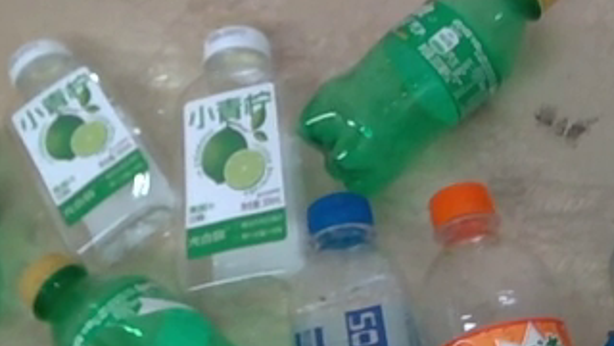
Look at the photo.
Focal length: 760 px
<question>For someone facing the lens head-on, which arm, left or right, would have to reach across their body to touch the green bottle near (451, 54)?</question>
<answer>Right</answer>
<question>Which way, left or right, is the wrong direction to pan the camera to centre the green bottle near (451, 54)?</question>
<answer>Left</answer>
